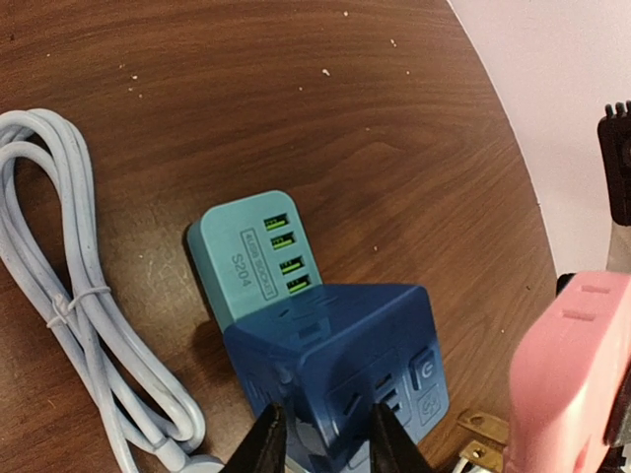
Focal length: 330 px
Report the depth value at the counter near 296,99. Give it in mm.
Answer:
208
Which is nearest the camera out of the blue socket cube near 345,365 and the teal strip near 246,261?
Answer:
blue socket cube
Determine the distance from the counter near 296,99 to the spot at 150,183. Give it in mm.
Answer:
112
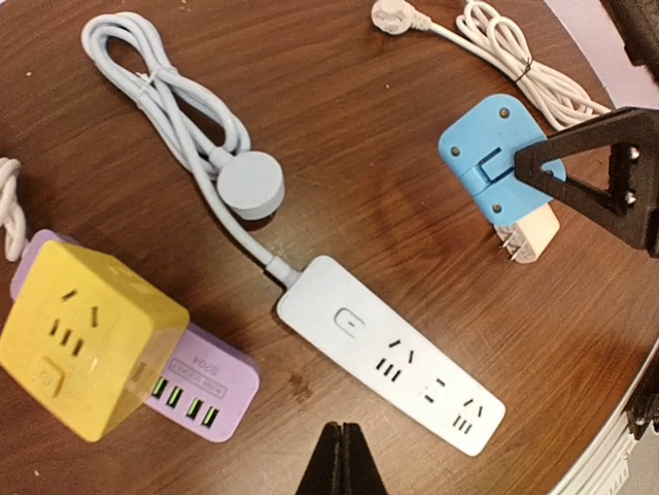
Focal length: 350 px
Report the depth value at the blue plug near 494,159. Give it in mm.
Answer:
170
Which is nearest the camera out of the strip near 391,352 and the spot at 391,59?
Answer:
strip near 391,352
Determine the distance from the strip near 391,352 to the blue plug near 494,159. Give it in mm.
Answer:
123
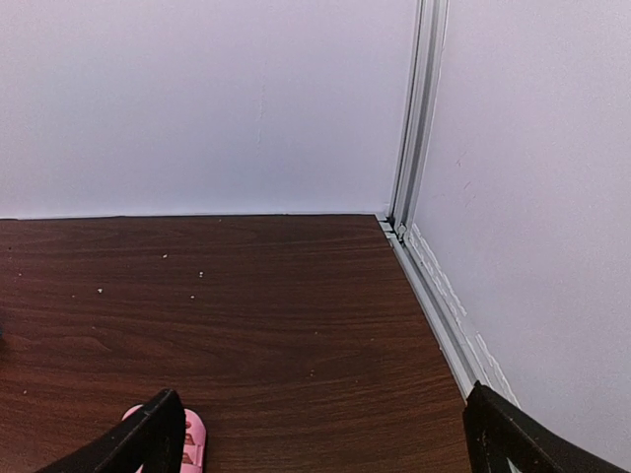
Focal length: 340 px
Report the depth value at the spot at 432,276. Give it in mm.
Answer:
389
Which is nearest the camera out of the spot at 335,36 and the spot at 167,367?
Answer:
spot at 167,367
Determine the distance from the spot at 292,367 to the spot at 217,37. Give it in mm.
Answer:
373
